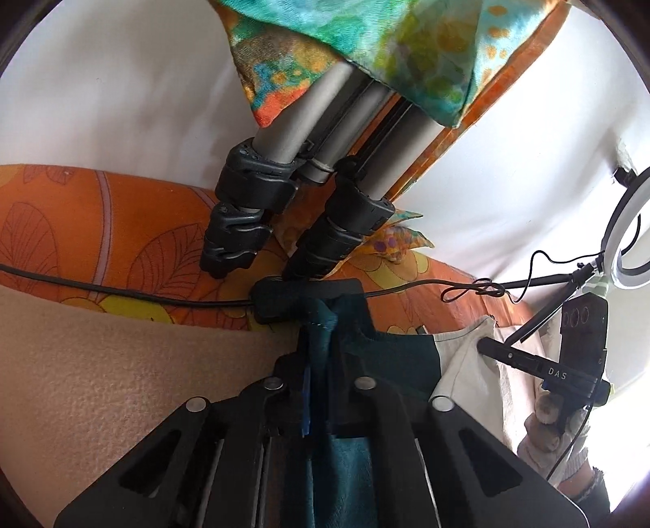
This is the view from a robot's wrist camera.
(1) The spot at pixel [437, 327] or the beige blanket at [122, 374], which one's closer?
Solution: beige blanket at [122, 374]
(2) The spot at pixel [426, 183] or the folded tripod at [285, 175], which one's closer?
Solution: folded tripod at [285, 175]
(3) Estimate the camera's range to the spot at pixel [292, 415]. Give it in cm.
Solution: 6.1
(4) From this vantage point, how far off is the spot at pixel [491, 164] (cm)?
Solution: 15.8
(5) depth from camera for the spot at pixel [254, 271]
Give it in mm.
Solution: 142
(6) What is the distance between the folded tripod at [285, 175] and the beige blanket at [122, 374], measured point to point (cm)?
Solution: 10.8
